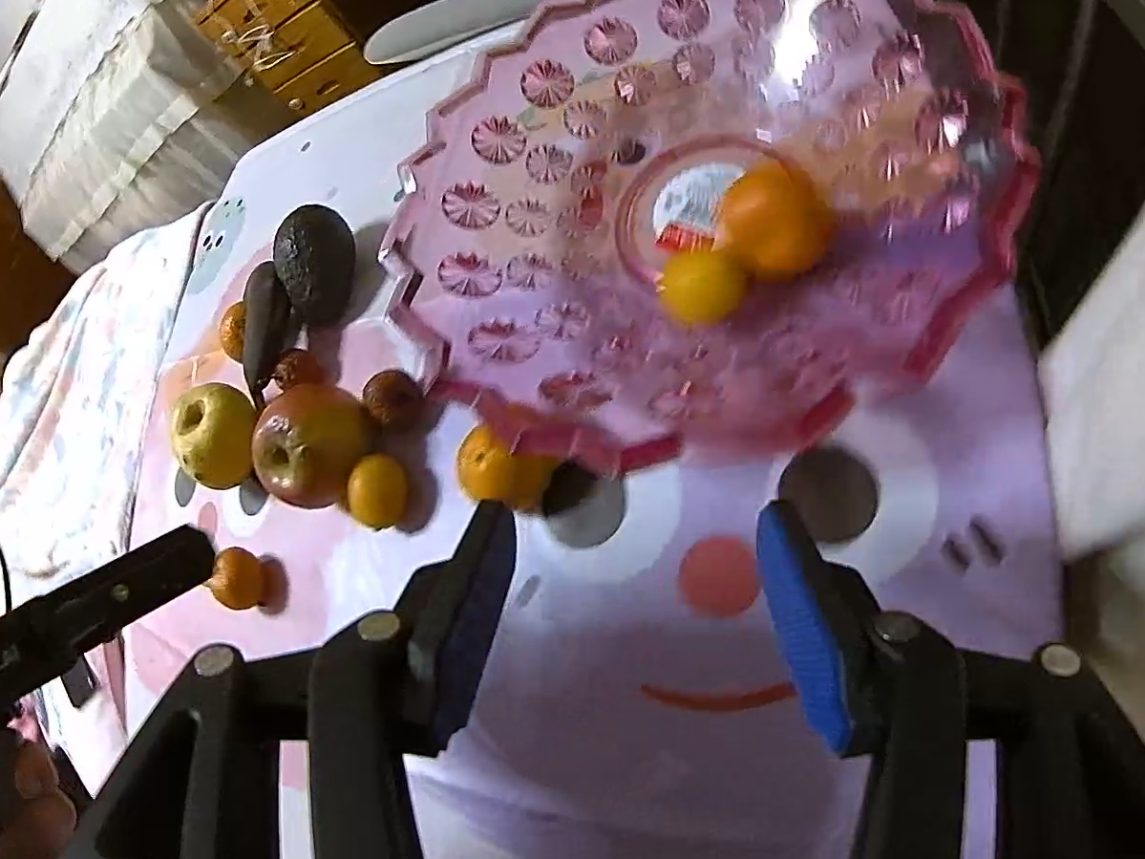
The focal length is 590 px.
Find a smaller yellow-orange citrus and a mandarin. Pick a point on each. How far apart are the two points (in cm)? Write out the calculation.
Smaller yellow-orange citrus: pixel (703, 285), depth ≈ 22.2 cm
Mandarin: pixel (773, 220), depth ≈ 20.9 cm
Offset across the image ≈ 3.4 cm
Depth offset = 22.2 - 20.9 = 1.3 cm
Total distance = √(offset across the image² + depth offset²) = √(3.4² + 1.3²) = 3.6 cm
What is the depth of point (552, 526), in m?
0.24
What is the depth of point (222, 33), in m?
1.01
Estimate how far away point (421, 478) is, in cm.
27.8
